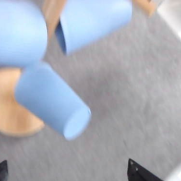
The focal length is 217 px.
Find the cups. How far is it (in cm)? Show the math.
Position in the image: (52, 101)
Endpoints: (22, 72), (81, 132)
Size in the image = √((81 − 22)² + (132 − 72)²) = 84 px
Actual size ≈ 13.0 cm
Depth = focal length × actual size ÷ size in the image = 217 × 13.0 ÷ 84 = 33.6 cm
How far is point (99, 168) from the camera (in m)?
0.484
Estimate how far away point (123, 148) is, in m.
0.531
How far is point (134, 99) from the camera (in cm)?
61.7
